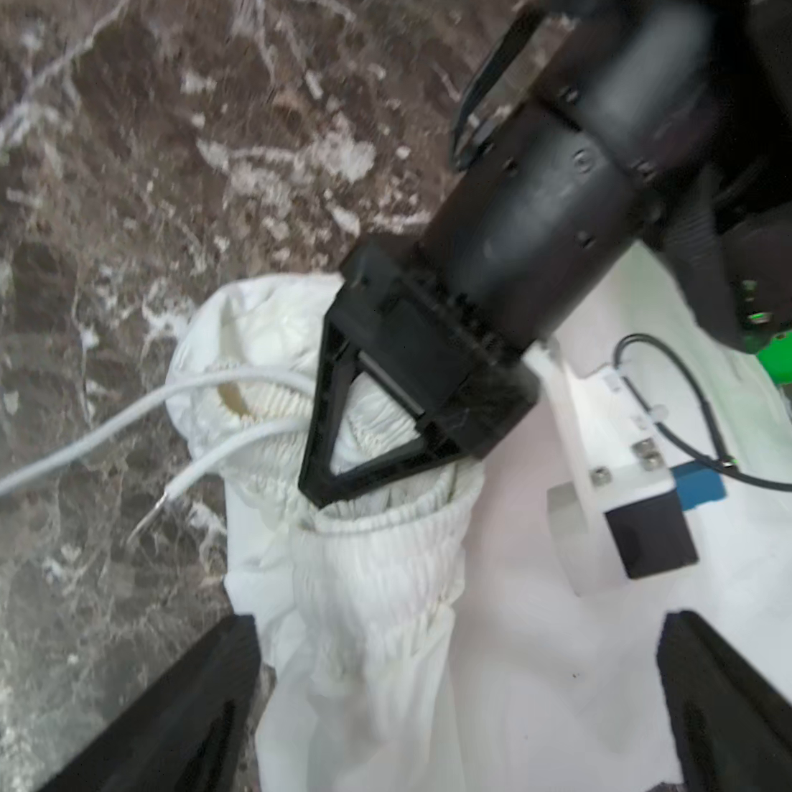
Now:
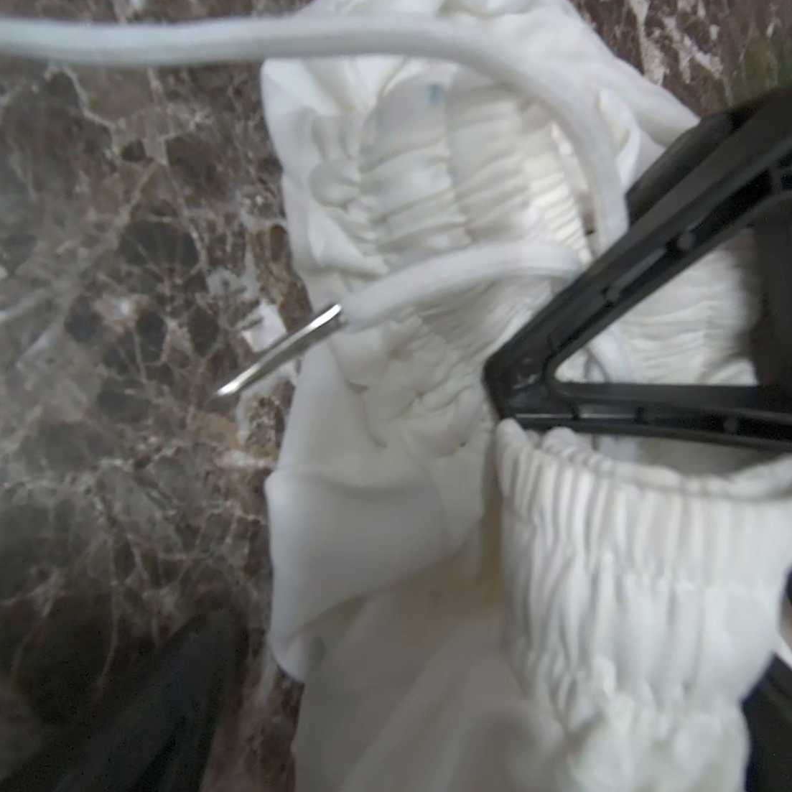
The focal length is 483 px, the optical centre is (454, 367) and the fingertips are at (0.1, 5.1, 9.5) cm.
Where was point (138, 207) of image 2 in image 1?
[123, 493]
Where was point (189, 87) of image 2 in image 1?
[126, 432]
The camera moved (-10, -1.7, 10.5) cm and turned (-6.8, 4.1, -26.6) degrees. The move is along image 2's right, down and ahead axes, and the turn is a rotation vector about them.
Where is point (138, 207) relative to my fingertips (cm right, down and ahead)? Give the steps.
Same point in image 1: (123, 493)
Lens distortion: small
With the camera's turn undone = (123, 493) rotated by (6.8, -4.1, 26.6) degrees = (62, 264)
Shift in x = 62 - 138 = -76 px
Pixels from centre = 62 - 454 = -392 px
Depth = (focal length × move right - pixels from centre × move ahead) / shift = (483 × (-10) - (-392) × 10.5) / (-76) = (-4830 - (-4116)) / (-76) = -714 / (-76) = 9.4 cm
Right of the camera ≈ -6.1 cm
Down from the camera ≈ -2.9 cm
Offset = (right, down, depth) - fingertips = (-6.1, -2.9, 9.4) - (0.1, 5.1, 9.5) = (-6.2, -8.0, -0.1) cm
If I closed now, would that point be between the fingertips? no
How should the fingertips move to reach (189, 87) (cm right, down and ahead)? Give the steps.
Same point in image 1: (126, 432)
Lens distortion: small, but non-square pixels can throw off triangulation
Depth ≈ 10.1 cm
Right of the camera ≈ -5.5 cm
Down from the camera ≈ -5.5 cm
Offset = (right, down, depth) - fingertips = (-5.5, -5.5, 10.1) - (0.1, 5.1, 9.5) = (-5.6, -10.6, 0.6) cm
If I closed now, would that point be between the fingertips? no
